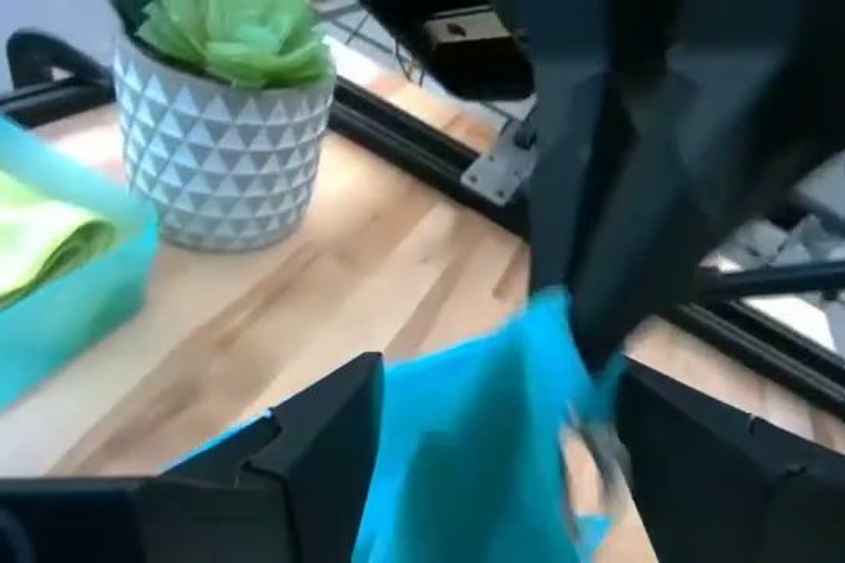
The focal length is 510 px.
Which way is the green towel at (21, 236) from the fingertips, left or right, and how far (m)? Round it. 0.24m left
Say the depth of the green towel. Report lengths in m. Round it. 0.27m
